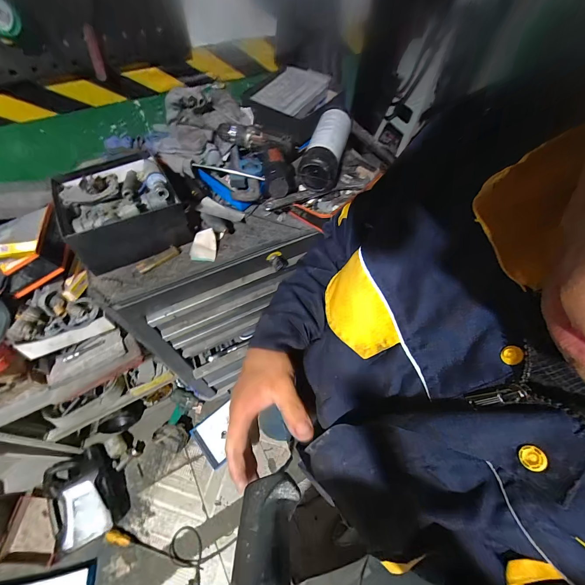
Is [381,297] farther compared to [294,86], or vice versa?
[294,86]

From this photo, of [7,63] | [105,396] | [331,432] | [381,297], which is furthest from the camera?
[105,396]

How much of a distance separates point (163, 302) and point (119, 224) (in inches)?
6.99

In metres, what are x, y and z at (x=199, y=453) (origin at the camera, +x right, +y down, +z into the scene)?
(-0.437, 0.759, 1.333)

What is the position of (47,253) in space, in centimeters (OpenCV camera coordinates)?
(-56.1, -9.0, 64.8)

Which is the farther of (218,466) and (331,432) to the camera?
(218,466)

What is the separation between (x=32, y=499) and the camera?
117.1cm

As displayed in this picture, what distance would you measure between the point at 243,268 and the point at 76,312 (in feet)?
1.28

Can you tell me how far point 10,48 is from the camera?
0.55 metres

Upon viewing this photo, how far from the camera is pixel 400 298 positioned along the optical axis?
23.1cm

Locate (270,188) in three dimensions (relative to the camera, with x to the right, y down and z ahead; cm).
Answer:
(-4.5, -21.3, 58.1)

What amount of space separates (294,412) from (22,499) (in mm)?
1571

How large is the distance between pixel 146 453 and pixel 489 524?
4.849ft

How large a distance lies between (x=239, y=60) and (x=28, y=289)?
785 mm

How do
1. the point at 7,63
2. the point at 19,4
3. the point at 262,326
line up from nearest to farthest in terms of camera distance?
the point at 262,326
the point at 19,4
the point at 7,63

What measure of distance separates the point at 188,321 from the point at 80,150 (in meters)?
0.53

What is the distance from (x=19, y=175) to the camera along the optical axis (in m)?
0.72

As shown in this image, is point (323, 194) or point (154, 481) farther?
point (154, 481)

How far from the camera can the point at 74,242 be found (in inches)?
19.38

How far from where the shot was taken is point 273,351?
344 mm

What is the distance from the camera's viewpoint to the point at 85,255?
520 millimetres

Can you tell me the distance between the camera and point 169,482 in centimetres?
123.1

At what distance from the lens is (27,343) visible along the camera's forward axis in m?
0.60
